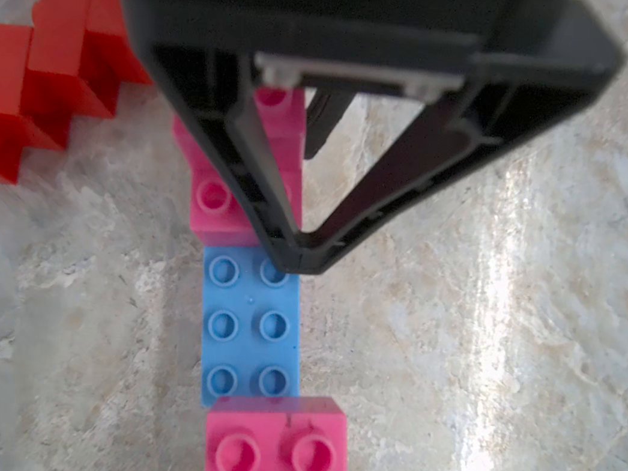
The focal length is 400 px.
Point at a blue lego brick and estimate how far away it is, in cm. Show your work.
Location: (250, 351)
Endpoints: (203, 326), (298, 326)
Span in the image = 298 - 203 = 95 px
Physical span ≈ 3.0 cm
Distance = focal length × physical span / span in the image = 400 × 3.0 / 95 = 12.6 cm
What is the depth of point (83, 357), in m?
0.17
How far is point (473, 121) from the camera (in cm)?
6.4
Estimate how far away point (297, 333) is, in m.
0.13
